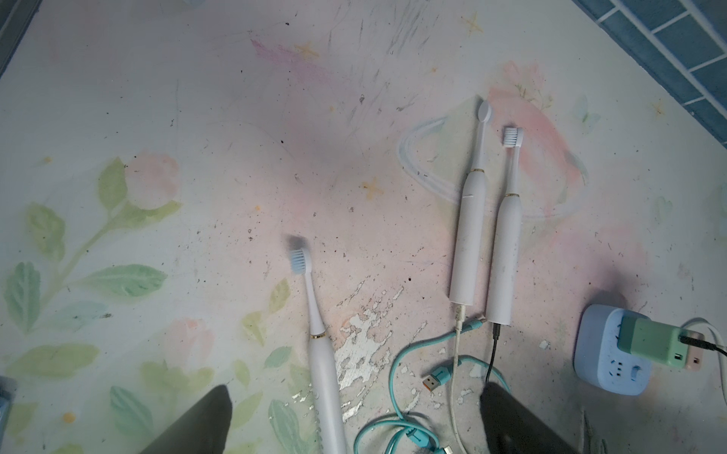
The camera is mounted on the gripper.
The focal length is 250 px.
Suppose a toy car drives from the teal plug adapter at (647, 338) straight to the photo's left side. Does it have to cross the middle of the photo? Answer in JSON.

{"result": "yes"}

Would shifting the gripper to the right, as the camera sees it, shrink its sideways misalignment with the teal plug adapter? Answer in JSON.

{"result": "yes"}

